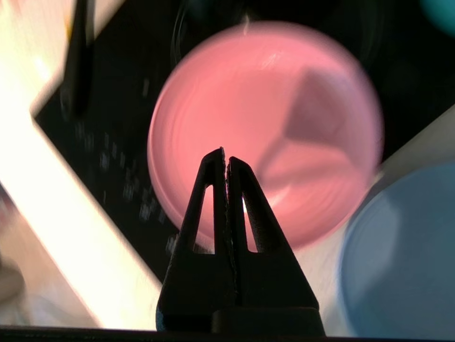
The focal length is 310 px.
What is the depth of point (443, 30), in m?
0.24
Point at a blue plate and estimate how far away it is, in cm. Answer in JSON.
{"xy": [425, 251], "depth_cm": 25.6}
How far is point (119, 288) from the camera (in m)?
0.36
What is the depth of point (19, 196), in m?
0.40
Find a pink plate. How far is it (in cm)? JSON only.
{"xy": [263, 118], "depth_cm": 28.7}
